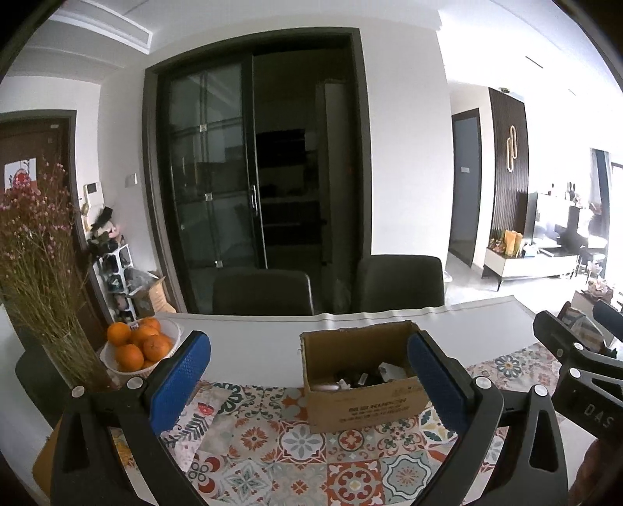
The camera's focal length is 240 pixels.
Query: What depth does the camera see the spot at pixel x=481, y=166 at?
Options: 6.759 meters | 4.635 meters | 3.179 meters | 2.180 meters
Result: 2.180 meters
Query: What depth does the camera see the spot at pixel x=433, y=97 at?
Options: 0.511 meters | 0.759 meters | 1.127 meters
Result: 1.127 meters
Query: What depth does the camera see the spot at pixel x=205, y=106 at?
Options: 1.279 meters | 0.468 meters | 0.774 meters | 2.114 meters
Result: 1.279 meters
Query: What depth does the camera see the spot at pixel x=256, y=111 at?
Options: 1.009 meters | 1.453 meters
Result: 1.453 meters
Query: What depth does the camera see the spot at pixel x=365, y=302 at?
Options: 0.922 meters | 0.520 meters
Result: 0.922 meters
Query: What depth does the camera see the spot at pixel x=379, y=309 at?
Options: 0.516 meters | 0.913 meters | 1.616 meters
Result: 0.913 meters
